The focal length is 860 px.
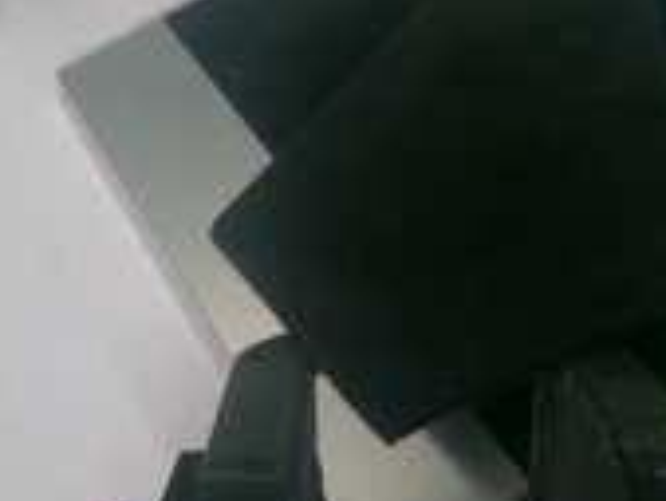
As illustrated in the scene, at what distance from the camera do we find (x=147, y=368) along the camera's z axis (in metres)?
0.16

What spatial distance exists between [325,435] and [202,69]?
0.333 ft

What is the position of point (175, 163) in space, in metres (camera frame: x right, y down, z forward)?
(-0.034, -0.018, 0.190)

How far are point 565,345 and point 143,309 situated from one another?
0.334 ft

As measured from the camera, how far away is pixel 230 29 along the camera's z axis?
214 millimetres

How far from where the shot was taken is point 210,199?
0.18m

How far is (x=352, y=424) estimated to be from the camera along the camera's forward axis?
146 millimetres

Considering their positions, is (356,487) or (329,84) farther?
(329,84)

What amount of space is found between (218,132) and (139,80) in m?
0.03

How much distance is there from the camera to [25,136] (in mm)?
208

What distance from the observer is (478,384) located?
8.9 centimetres

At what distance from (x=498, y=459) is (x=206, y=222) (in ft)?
0.26

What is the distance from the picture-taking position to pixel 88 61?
218mm

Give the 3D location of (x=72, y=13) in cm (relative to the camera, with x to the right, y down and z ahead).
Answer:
(-6.8, -6.1, 23.3)

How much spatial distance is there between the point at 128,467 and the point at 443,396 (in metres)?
0.08

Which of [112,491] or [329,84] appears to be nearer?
[112,491]

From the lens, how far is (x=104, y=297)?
174mm

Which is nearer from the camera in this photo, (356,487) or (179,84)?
(356,487)

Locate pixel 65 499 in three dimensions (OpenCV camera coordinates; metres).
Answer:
(-0.047, 0.044, 0.149)

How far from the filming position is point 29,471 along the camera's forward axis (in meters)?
0.15
